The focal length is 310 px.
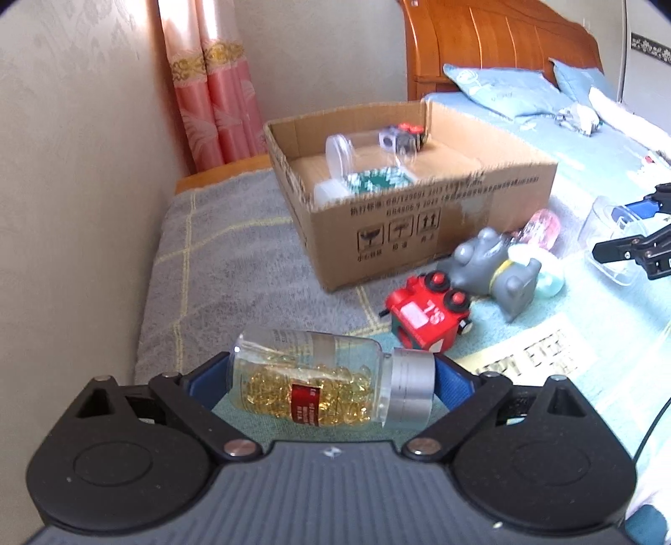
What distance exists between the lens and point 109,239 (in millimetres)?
231

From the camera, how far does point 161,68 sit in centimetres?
48.4

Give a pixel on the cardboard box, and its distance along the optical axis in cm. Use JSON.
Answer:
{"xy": [419, 218], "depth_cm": 22.0}

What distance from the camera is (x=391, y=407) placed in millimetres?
111

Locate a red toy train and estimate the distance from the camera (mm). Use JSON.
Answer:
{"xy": [427, 315], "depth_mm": 190}

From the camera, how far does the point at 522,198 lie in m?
0.244

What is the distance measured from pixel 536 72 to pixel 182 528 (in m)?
1.937

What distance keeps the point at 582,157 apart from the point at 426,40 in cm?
80.3

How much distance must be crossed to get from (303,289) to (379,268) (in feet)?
0.203

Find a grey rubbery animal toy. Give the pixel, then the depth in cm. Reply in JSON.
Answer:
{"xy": [495, 268], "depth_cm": 20.3}

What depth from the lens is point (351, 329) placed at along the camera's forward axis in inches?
8.69

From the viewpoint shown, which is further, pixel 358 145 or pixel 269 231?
pixel 358 145

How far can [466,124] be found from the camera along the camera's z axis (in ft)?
1.130

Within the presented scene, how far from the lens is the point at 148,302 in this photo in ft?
0.854

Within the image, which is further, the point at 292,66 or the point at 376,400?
the point at 292,66

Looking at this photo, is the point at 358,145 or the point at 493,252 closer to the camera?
the point at 493,252

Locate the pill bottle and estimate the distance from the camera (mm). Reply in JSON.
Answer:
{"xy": [318, 377], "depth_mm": 114}

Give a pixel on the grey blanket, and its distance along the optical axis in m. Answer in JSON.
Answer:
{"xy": [235, 260], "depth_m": 0.276}

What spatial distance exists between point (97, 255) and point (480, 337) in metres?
0.304

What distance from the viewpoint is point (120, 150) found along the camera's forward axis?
279 millimetres

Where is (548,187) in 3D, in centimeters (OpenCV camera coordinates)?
(21.6, -9.5, 24.8)

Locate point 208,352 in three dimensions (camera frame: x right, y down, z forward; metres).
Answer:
(-0.091, 0.051, 0.213)
